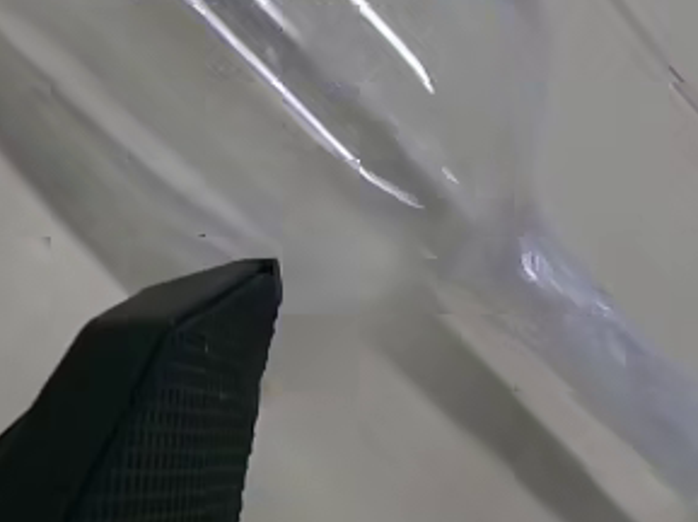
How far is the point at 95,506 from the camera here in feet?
0.210

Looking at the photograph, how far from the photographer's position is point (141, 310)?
0.082 meters

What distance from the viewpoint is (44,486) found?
6.4 centimetres

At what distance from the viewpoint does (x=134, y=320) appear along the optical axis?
0.259ft

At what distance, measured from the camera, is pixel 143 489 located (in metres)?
0.070
